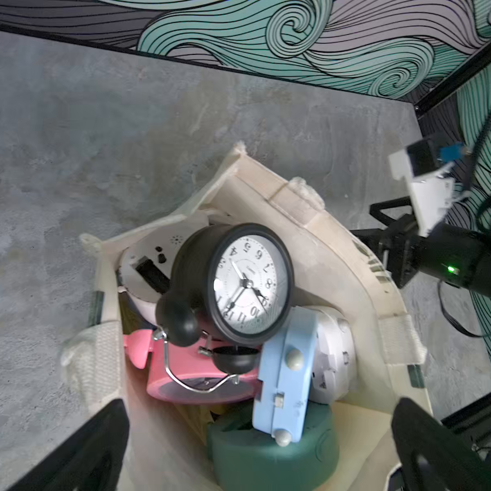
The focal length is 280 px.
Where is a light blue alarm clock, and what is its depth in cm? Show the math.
Pixel: (289, 350)
Endpoints: (259, 372), (310, 379)
Size in the image = √((310 − 259)² + (379 − 372)²) = 51 px
Actual size ≈ 3.9 cm
Depth = focal length × actual size / size in the image = 280 × 3.9 / 51 = 21.4 cm
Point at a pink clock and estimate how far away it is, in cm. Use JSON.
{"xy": [193, 370], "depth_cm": 21.7}
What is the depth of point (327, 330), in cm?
27.4
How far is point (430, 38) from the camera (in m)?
0.60
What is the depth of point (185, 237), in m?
0.26
